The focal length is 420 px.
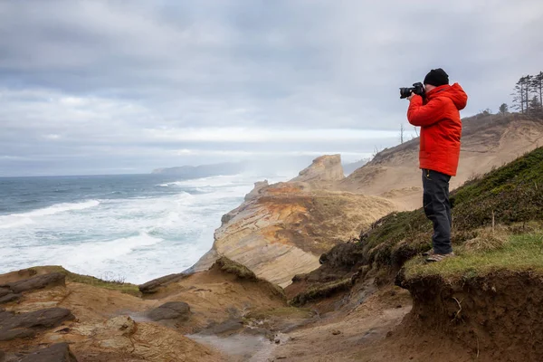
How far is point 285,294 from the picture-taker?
11484 millimetres

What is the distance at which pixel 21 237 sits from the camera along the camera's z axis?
1198 inches

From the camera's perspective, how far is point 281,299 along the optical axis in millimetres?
10312

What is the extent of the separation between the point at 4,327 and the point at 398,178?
35.9 m

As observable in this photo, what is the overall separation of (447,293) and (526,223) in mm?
2057

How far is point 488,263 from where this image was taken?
149 inches

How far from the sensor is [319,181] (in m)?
42.2

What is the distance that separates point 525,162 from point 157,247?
21.2 metres

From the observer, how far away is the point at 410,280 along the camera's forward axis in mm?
4414

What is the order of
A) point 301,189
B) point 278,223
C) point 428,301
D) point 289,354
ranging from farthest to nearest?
point 301,189
point 278,223
point 289,354
point 428,301

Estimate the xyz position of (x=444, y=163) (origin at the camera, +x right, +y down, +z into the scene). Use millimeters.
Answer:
(1939, -197, 4680)

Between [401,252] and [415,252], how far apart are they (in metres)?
0.50

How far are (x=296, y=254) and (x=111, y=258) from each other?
451 inches

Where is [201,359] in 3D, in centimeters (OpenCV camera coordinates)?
(-89, 227, 530)

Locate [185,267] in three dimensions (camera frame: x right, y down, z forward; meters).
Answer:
(-4.37, 4.41, 21.36)

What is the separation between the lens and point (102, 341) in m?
4.82

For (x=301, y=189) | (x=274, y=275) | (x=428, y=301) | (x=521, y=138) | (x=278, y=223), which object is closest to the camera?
(x=428, y=301)

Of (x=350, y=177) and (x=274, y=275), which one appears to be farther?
(x=350, y=177)

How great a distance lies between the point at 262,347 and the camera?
6.11 metres

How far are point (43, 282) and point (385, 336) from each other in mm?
5573

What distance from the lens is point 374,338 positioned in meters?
5.04

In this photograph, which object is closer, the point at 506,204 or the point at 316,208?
the point at 506,204

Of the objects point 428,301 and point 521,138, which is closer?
point 428,301
